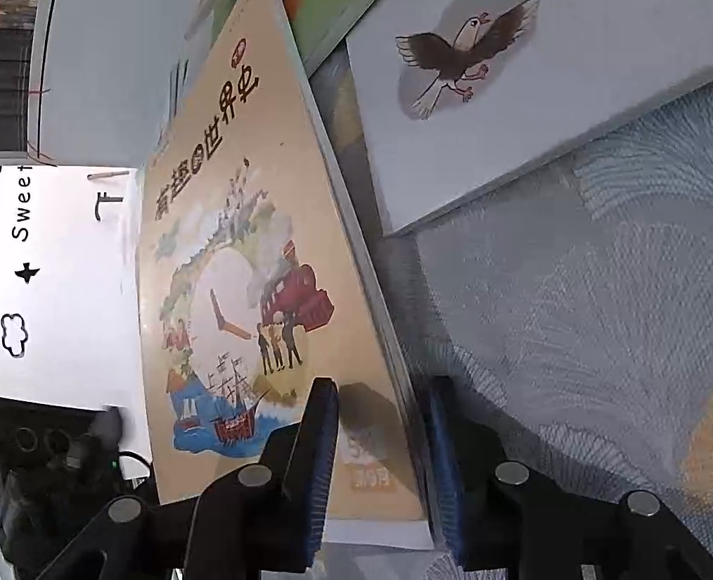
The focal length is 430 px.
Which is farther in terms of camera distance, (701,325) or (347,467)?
(347,467)

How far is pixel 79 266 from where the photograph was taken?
1.61 meters

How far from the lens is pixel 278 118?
187 mm

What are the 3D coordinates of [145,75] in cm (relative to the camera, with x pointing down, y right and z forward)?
(-30.3, -30.6, 51.6)

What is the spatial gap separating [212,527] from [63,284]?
1922 millimetres

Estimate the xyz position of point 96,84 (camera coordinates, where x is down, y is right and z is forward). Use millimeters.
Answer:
(-289, -378, 493)

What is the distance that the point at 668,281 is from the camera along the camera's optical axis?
0.09 metres

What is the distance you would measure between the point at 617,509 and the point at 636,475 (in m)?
0.03

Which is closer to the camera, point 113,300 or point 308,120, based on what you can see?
point 308,120

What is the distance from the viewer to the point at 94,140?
1.931 ft

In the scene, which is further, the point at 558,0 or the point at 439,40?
the point at 439,40

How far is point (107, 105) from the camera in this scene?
1.761 feet

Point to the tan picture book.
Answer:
(231, 241)

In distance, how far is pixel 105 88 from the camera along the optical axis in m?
0.51

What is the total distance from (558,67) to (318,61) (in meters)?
0.13

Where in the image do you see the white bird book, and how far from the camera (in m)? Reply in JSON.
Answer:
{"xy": [583, 16], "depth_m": 0.087}

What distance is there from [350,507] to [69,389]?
1787mm

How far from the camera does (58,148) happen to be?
0.56m

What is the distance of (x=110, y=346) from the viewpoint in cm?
159.5

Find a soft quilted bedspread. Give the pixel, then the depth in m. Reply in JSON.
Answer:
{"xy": [688, 276], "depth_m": 0.083}
